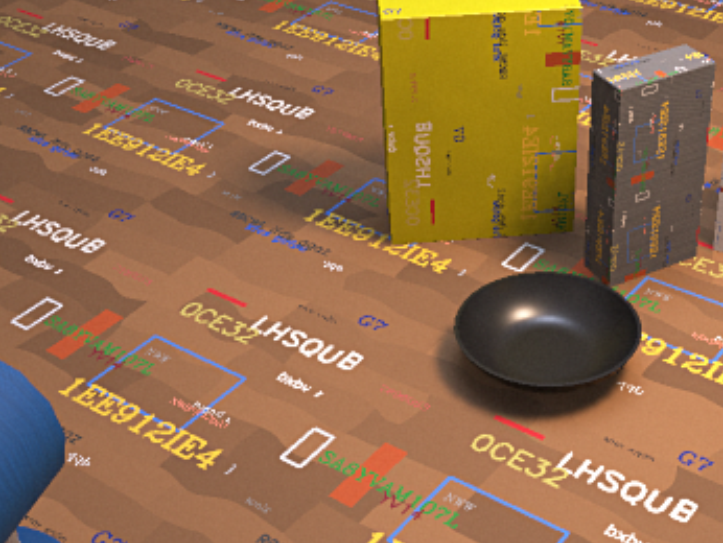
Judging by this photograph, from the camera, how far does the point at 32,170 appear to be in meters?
1.278

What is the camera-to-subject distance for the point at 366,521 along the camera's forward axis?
89.2 cm

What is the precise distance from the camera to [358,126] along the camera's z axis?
1315 millimetres

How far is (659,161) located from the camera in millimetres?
1034

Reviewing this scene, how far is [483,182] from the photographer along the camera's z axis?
1.116 m

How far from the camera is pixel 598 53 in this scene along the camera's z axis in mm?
1416

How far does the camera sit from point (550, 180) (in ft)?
3.668
